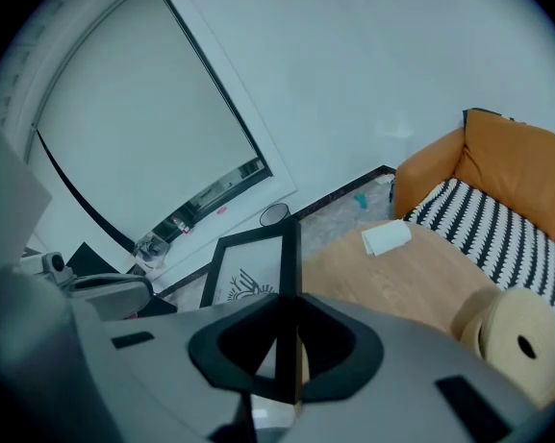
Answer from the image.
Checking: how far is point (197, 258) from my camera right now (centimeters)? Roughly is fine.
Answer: 122 centimeters
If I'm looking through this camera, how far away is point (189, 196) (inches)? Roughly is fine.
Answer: 43 inches
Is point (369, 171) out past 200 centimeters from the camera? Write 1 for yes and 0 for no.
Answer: 0
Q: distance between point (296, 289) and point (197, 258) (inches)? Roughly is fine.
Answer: 54 inches
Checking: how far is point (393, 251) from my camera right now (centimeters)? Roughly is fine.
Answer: 29 centimeters
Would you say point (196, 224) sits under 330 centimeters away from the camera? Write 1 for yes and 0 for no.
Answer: 1
